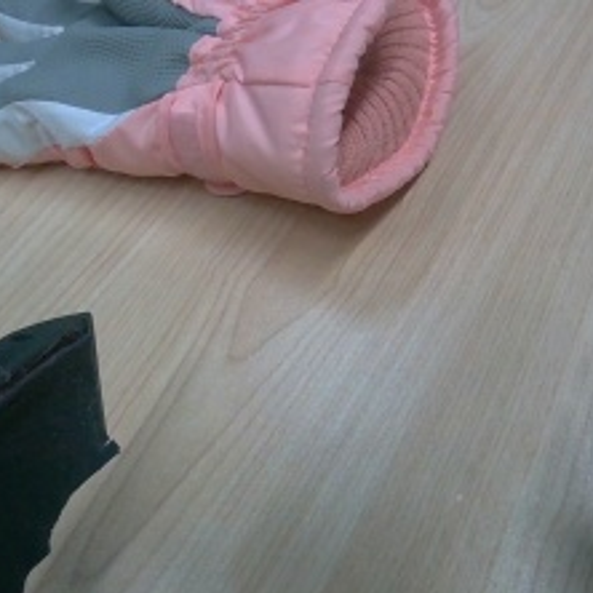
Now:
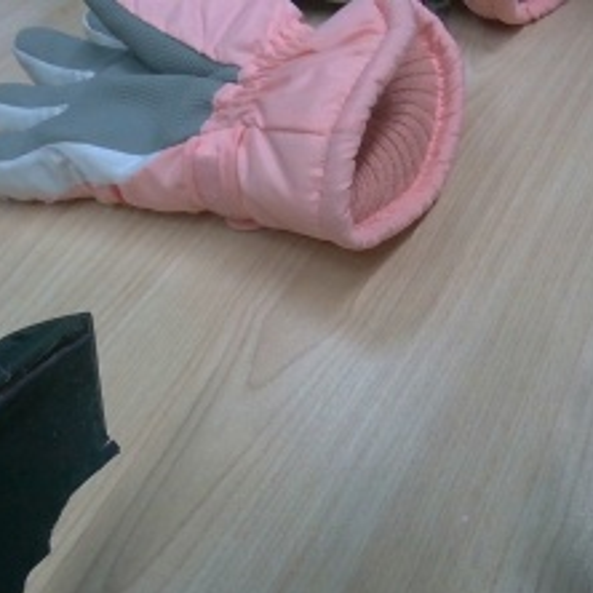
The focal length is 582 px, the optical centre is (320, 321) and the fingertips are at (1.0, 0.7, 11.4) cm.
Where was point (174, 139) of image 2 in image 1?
[148, 96]
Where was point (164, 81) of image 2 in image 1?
[137, 34]
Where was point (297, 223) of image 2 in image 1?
[281, 185]
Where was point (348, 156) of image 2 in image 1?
[335, 110]
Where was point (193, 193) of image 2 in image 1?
[169, 155]
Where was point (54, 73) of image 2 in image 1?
[21, 28]
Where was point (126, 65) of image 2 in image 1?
[97, 18]
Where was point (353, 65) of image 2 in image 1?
[341, 11]
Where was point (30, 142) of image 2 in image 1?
out of view
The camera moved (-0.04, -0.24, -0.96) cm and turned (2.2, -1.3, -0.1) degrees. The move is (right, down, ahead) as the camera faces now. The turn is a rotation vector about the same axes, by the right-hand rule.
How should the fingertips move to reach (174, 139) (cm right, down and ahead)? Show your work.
Match in image 1: (148, 96)
Lens distortion: small
With the camera's turn undone = (148, 96) rotated by (-2.2, 1.3, 0.1) degrees = (165, 122)
Parallax in y = 122 - 139 = -17 px
Pixels from centre = 122 - 321 = -199 px
Depth = (focal length * move down - pixels from centre * move ahead) / parallax = (582 * (-0.24) - (-199) * (-0.96)) / (-17) = (-139.68 - 191.04) / (-17) = -330.72 / (-17) = 19.5 cm
Right of the camera = (x - centre x) * depth / focal length = (174 - 320) * 19.5 / 582 = -4.9 cm
Down from the camera = (y - centre y) * depth / focal length = (139 - 321) * 19.5 / 582 = -6.1 cm
From the fingertips = (right, down, depth) - fingertips = (-4.9, -6.1, 19.5) - (1.0, 0.7, 11.4) = (-5.9, -6.8, 8.1) cm
Between the fingers? no
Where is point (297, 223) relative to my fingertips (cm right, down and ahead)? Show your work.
Match in image 1: (281, 185)
Lens distortion: small
With the camera's turn undone = (281, 185) rotated by (-2.2, 1.3, 0.1) degrees = (295, 208)
Parallax in y = 208 - 223 = -15 px
Pixels from centre = 208 - 321 = -113 px
Depth = (focal length * move down - pixels from centre * move ahead) / parallax = (582 * (-0.24) - (-113) * (-0.96)) / (-15) = (-139.68 - 108.48) / (-15) = -248.16 / (-15) = 16.5 cm
Right of the camera = (x - centre x) * depth / focal length = (297 - 320) * 16.5 / 582 = -0.7 cm
Down from the camera = (y - centre y) * depth / focal length = (223 - 321) * 16.5 / 582 = -2.8 cm
From the fingertips = (right, down, depth) - fingertips = (-0.7, -2.8, 16.5) - (1.0, 0.7, 11.4) = (-1.7, -3.5, 5.1) cm
Between the fingers? no
